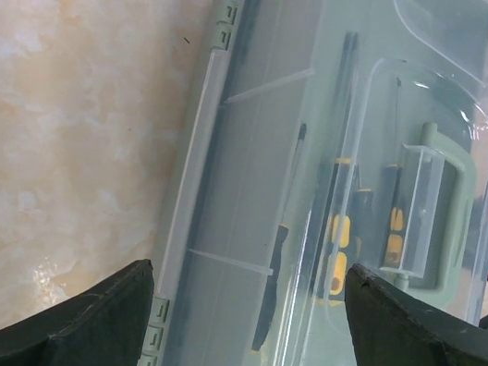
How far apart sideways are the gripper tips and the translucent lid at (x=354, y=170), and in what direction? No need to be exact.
Right 7 centimetres
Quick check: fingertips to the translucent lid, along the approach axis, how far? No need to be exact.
About 10 centimetres
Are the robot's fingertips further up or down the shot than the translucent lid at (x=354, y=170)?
Down
